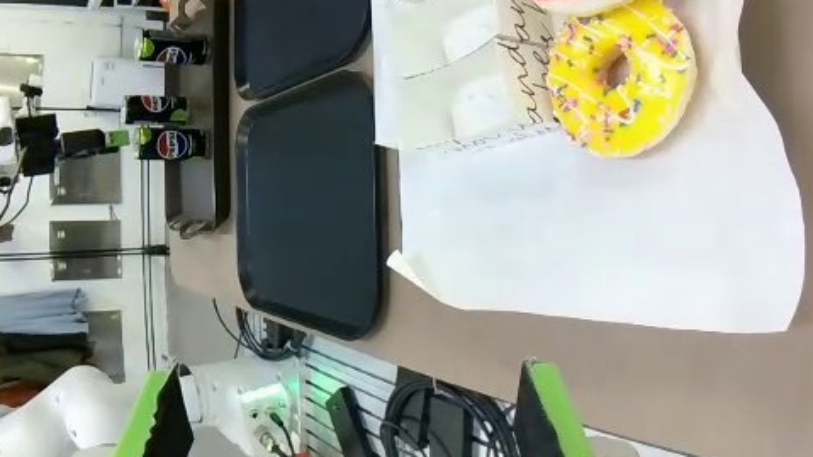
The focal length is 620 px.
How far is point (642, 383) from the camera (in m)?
0.329
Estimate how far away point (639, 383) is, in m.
0.331
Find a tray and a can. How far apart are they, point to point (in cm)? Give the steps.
Tray: at (302, 7), depth ~ 68.1 cm
Can: at (155, 48), depth ~ 91.2 cm
Difference across the image ~ 24.5 cm
Depth difference = 91.2 - 68.1 = 23.1 cm
Distance = sqrt(difference across the image**2 + depth difference**2) = sqrt(24.5**2 + 23.1**2) = 33.7 cm
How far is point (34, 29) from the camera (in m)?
3.585
